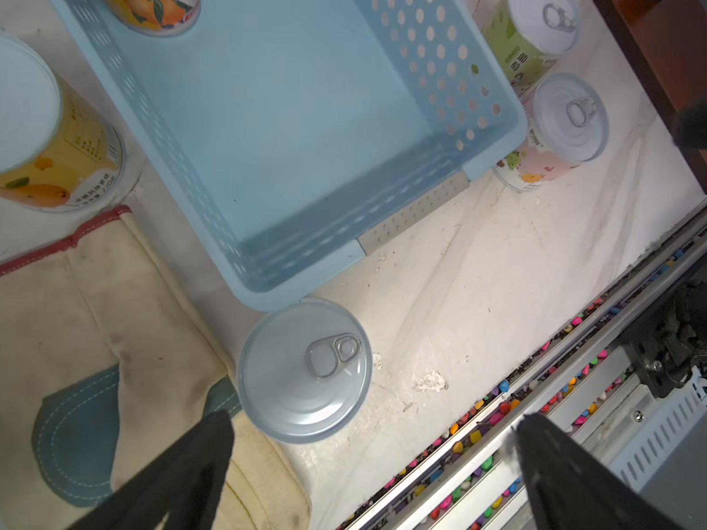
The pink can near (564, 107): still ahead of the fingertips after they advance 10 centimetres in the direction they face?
yes
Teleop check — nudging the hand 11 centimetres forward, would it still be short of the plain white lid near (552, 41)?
yes
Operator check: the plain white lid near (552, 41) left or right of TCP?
right
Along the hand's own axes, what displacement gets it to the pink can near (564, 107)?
right by 15.4 centimetres, up by 8.3 centimetres and forward by 21.1 centimetres
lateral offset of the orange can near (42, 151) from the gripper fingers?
left by 17.1 centimetres
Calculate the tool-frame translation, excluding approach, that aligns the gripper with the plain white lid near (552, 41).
right by 14.7 centimetres and up by 13.0 centimetres
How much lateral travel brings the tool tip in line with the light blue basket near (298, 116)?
left by 6.6 centimetres
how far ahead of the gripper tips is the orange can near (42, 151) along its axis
9.6 centimetres
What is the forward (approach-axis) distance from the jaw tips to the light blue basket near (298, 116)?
20.9 centimetres
